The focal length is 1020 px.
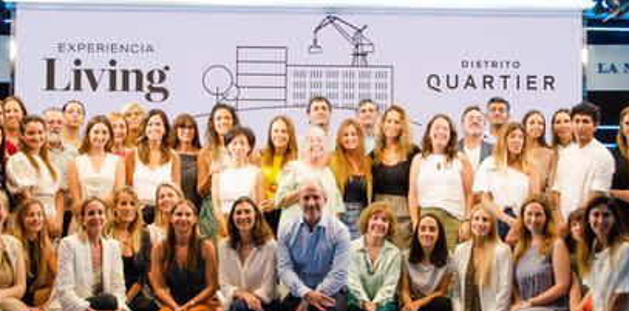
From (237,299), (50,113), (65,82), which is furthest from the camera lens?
(65,82)

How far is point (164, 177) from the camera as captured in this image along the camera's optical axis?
6.42 m

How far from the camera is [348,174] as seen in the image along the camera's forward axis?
6415 millimetres

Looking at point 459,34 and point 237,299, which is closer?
point 237,299

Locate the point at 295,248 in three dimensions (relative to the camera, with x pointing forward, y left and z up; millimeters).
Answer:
(5630, 102, -510)

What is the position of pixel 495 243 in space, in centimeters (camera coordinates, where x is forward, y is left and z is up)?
(577, -102, -50)

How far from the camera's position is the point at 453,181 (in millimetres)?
6368

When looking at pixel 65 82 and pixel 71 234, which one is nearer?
pixel 71 234

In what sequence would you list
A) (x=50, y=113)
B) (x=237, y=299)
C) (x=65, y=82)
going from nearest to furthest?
(x=237, y=299), (x=50, y=113), (x=65, y=82)

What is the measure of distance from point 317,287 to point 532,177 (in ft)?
5.65

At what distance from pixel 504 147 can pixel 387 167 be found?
76 cm

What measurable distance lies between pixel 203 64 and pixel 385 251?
3579 mm

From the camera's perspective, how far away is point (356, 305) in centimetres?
573

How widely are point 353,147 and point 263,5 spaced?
112 inches

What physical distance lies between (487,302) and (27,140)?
2809mm

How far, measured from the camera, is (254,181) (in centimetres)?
635

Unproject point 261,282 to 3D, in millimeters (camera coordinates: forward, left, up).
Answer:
(5683, 292, -704)

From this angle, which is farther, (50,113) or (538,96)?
(538,96)

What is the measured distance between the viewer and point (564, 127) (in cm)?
673

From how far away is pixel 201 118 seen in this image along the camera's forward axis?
900 centimetres

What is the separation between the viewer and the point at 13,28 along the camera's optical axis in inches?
338

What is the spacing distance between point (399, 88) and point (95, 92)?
2.66 m

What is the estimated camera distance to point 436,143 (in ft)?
21.1
